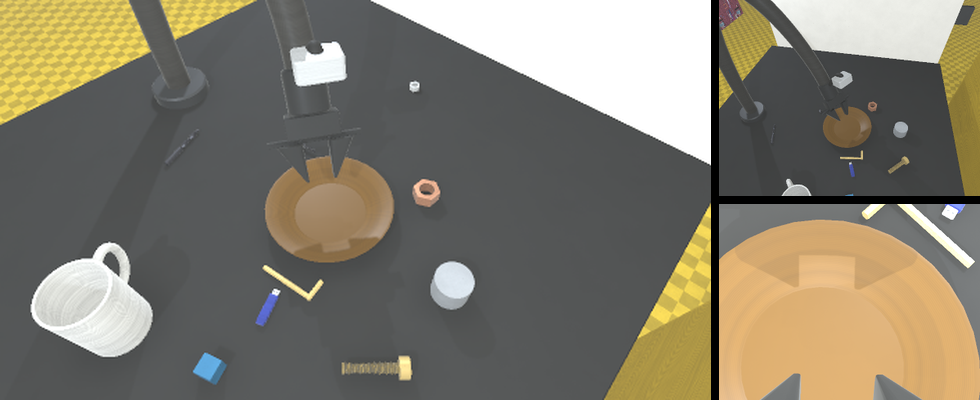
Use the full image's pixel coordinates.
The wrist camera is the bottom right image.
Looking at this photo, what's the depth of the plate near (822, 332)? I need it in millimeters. Approximately 206mm
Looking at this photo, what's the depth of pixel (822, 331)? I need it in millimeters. Approximately 206mm
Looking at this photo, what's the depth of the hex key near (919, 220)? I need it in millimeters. Approximately 230mm
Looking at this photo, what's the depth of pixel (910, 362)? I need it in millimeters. Approximately 205mm
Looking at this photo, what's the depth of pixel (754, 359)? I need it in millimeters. Approximately 197mm
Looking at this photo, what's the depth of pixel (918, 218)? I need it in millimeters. Approximately 230mm
